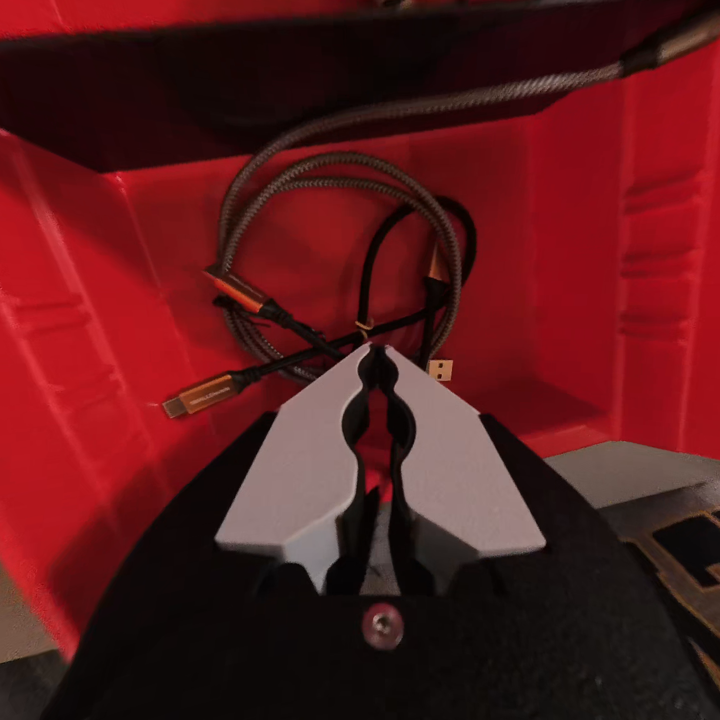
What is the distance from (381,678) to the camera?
42 millimetres

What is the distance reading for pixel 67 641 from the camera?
8.4 cm

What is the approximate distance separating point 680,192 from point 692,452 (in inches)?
3.70

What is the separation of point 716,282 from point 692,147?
0.142 feet

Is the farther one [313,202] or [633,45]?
[313,202]

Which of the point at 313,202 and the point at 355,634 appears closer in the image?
the point at 355,634

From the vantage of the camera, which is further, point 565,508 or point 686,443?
point 686,443

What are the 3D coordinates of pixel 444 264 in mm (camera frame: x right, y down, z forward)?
(41, -45, 168)

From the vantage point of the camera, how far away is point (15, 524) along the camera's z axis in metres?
0.079

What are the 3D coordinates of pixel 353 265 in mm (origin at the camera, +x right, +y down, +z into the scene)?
(-3, -44, 172)

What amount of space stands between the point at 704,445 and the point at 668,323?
0.047 metres

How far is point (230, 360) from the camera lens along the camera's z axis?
0.173 m

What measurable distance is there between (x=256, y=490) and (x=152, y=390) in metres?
0.089

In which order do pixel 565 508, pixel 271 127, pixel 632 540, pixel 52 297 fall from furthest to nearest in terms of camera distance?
pixel 632 540 > pixel 271 127 > pixel 52 297 > pixel 565 508

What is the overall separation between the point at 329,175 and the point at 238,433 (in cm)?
12.7

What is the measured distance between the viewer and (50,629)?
0.271ft

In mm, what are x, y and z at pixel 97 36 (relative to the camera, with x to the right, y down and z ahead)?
(-49, -61, 74)

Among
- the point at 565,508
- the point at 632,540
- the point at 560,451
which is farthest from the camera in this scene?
the point at 632,540

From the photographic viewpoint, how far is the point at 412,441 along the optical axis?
9.4 centimetres

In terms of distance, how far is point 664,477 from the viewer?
232 millimetres

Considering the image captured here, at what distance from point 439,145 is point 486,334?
0.305ft

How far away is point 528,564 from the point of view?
0.057 m

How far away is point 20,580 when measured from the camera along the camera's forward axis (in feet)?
0.260
